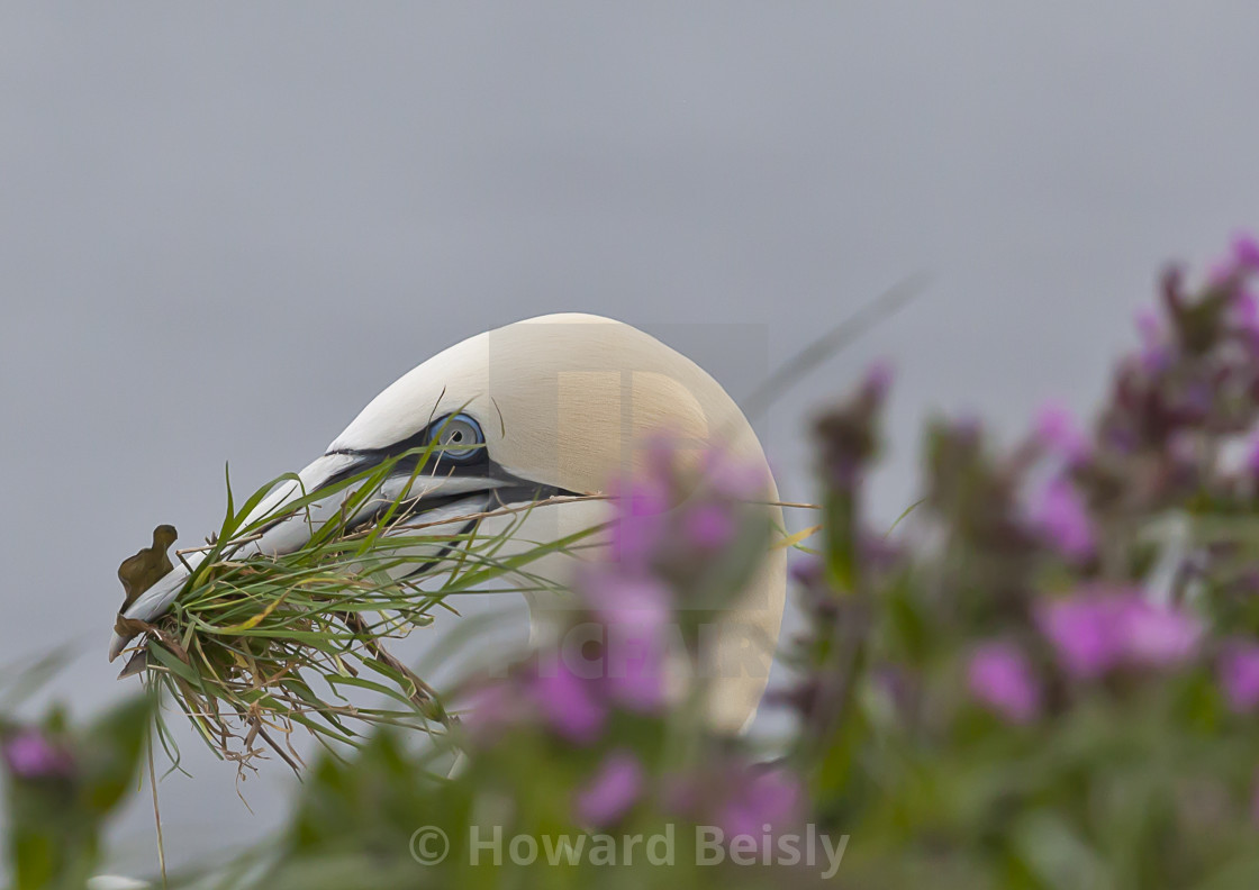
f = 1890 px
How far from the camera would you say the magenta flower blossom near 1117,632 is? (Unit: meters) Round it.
Roughly 0.35 meters from the viewpoint.
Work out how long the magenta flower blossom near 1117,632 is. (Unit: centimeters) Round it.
I'd say 3 centimeters.
